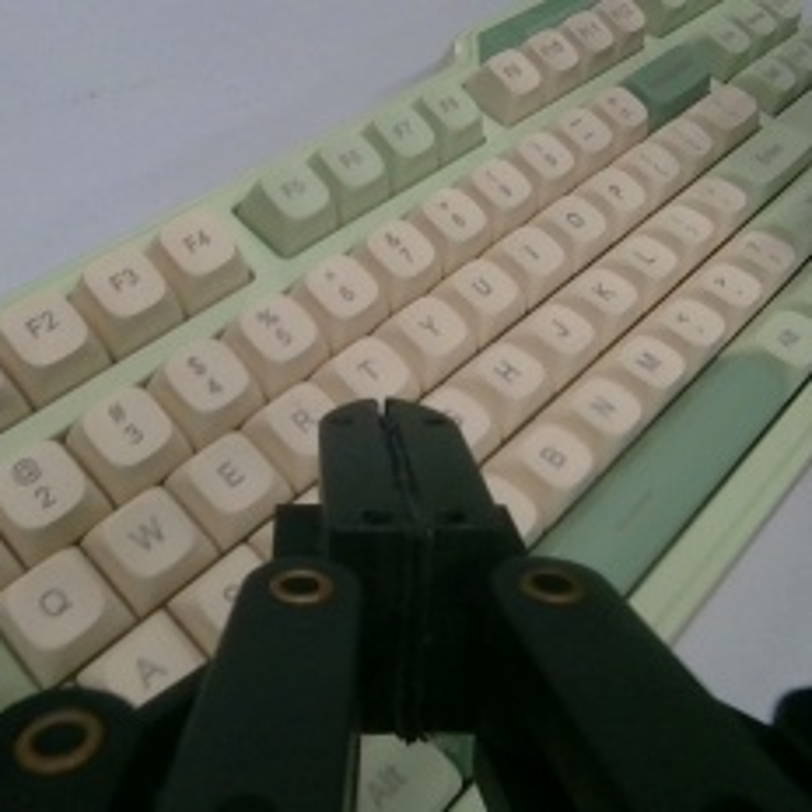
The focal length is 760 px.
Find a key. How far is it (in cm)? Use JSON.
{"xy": [61, 617], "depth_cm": 12.4}
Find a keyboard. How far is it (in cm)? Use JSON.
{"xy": [575, 253], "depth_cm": 18.9}
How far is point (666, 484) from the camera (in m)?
0.153
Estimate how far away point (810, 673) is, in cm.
16.3
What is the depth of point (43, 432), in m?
0.146
